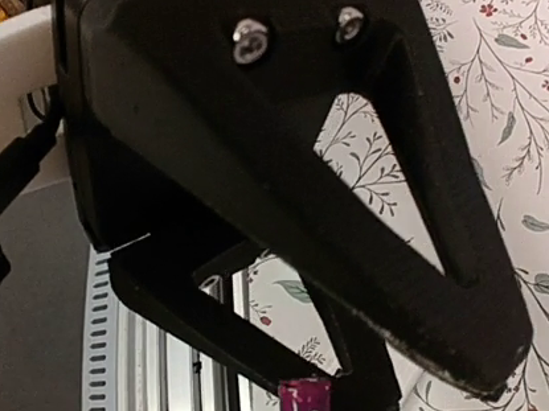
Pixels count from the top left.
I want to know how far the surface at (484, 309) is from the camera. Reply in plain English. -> The distance between the lens and the surface at (484, 309) is 61 mm.
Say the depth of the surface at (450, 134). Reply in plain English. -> Seen from the camera, the surface at (450, 134) lies at a depth of 74 mm.
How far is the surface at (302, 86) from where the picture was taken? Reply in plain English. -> The distance from the camera to the surface at (302, 86) comes out to 79 mm.
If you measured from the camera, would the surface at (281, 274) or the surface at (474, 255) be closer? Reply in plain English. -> The surface at (281, 274) and the surface at (474, 255) differ in depth, and the closer of them is the surface at (474, 255).
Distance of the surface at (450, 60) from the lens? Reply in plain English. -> From where the picture was taken, the surface at (450, 60) is about 364 mm away.
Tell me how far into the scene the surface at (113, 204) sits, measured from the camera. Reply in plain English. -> The depth of the surface at (113, 204) is 100 mm.
